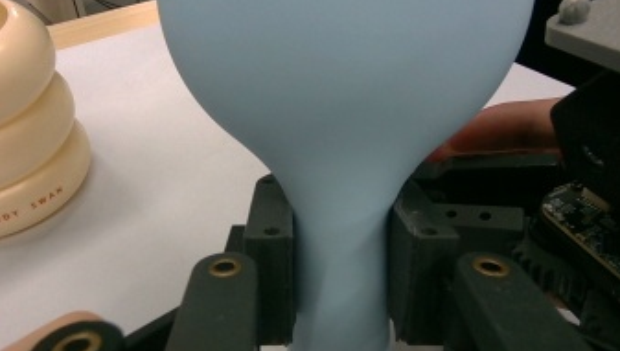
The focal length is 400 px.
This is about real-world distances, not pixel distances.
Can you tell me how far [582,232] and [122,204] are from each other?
227mm

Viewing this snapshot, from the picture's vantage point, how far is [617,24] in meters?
0.088

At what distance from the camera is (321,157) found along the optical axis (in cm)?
7.8

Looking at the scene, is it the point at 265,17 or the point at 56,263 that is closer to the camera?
the point at 265,17

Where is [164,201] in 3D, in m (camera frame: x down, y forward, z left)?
(0.016, 0.244, 0.090)

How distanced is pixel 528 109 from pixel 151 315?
0.188m

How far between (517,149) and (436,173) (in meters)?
0.031

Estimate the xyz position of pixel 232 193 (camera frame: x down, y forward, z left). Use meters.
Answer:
(0.012, 0.255, 0.050)

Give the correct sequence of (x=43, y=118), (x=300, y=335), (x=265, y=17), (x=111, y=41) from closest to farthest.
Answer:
(x=265, y=17) < (x=300, y=335) < (x=43, y=118) < (x=111, y=41)

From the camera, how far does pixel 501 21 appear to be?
0.070 metres

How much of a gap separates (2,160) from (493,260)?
21.0 cm

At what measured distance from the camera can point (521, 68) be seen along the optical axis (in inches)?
16.16

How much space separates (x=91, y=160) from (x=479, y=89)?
0.239 meters

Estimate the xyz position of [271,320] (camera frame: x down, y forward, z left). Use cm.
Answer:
(2.9, 8.0, 0.8)

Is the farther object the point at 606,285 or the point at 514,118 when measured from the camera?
the point at 514,118

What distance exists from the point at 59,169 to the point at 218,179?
9.1 centimetres

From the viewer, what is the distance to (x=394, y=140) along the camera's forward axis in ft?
0.256

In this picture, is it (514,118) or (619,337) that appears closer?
(619,337)

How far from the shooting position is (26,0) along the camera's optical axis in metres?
1.883

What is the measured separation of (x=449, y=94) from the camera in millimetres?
74

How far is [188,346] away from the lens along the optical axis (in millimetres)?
52

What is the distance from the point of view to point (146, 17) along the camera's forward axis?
460 millimetres

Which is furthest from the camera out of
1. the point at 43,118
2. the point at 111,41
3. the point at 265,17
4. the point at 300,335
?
the point at 111,41
